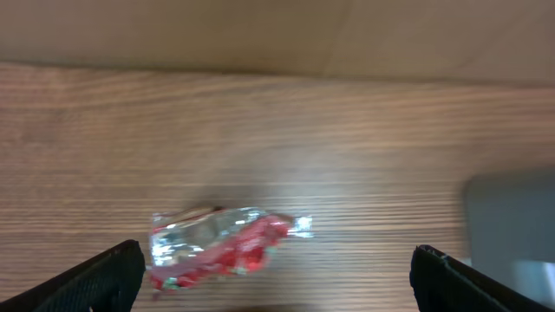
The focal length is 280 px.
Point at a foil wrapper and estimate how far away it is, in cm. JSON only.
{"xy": [224, 247], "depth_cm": 25.6}
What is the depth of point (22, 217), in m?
0.25
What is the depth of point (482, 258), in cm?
26.7
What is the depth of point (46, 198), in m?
0.26
